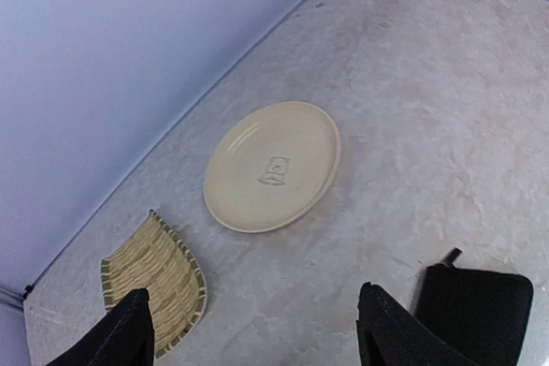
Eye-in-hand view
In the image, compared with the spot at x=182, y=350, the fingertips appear higher.
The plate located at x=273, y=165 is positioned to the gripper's right.
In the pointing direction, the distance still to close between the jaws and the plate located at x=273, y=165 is 32.7 cm.
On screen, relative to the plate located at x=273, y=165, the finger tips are lower.
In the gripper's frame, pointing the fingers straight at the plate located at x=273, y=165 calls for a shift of 3.2 cm right and 13.9 cm down.
